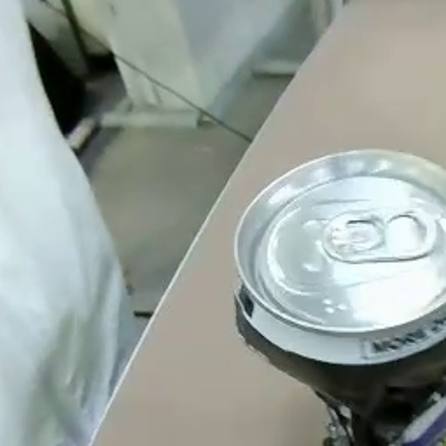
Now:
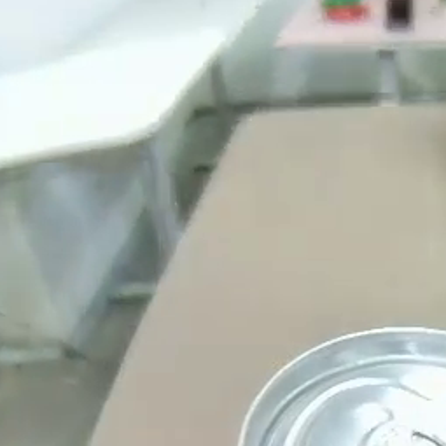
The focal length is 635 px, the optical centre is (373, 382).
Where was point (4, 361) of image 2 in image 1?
[133, 124]
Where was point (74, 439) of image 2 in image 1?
[198, 209]
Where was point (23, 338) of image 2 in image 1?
[156, 104]
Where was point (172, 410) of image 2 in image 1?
hidden
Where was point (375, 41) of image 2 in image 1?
out of view
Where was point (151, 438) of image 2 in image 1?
hidden
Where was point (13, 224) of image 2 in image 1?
out of view
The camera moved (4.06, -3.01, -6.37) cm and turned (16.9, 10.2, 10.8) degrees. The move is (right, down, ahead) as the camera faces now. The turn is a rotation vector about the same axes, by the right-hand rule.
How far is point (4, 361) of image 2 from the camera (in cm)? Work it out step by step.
In image 1: (133, 124)
Lens distortion: too large to triangulate
Estimated depth ≈ 184.1 cm
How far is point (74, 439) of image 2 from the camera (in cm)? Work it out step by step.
In image 1: (198, 209)
Lens distortion: too large to triangulate
Estimated depth ≈ 159.0 cm
